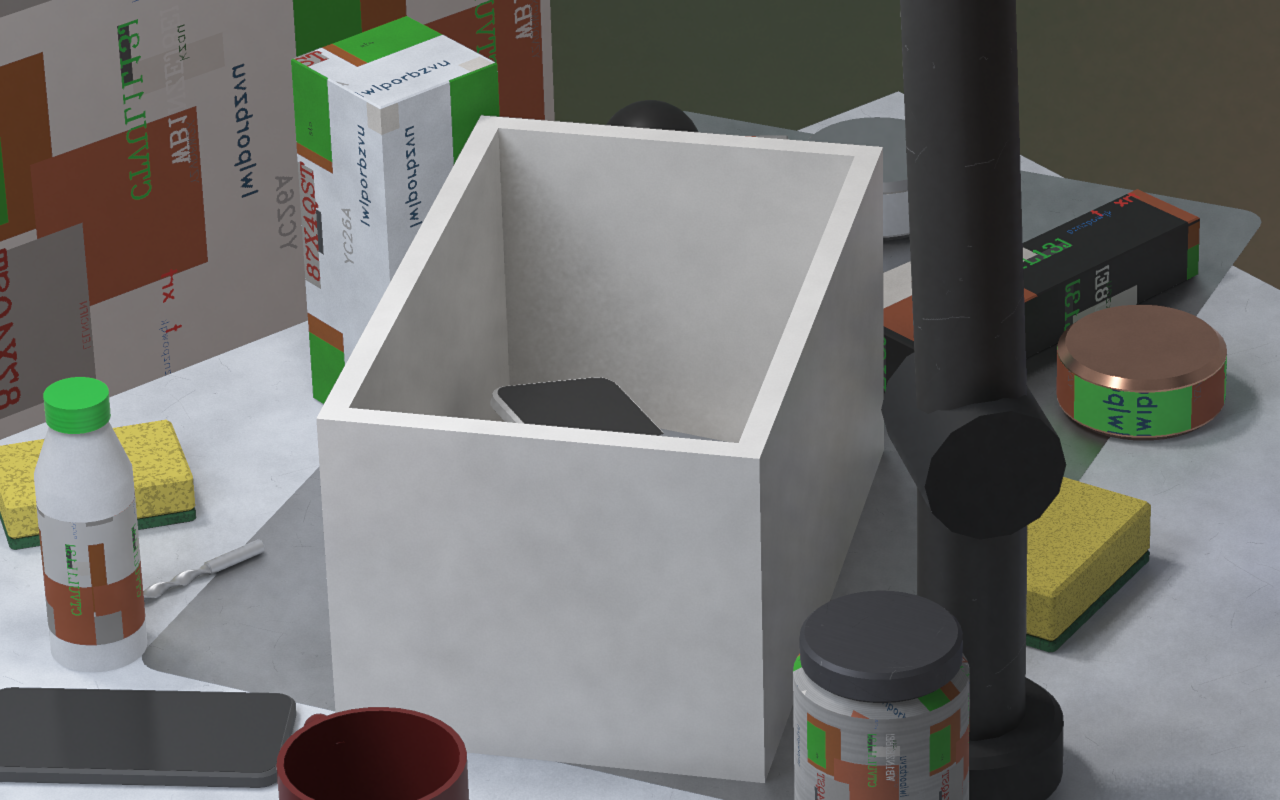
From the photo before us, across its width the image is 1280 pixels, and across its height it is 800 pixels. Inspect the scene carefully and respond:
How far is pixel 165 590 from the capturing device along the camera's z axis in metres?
2.541

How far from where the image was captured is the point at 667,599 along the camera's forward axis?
2.351m

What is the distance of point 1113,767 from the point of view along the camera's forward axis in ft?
7.851

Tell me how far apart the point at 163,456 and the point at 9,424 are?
0.541 m

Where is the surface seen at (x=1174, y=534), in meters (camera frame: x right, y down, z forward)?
(0.259, 0.065, 2.566)

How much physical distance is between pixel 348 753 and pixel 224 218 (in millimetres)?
923

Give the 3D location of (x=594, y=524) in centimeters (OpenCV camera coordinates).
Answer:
(-2.0, 5.5, 234.0)

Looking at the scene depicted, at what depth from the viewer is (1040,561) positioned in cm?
248.4

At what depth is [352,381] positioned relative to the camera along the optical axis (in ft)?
7.783

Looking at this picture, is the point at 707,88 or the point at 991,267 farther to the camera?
the point at 707,88

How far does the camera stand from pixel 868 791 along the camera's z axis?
2.248 metres

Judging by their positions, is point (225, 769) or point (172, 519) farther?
point (172, 519)

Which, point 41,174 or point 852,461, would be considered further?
point 41,174

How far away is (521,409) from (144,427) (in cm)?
21.9

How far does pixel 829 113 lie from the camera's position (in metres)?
5.023

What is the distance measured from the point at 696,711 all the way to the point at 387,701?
145 mm

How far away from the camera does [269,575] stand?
2554 mm
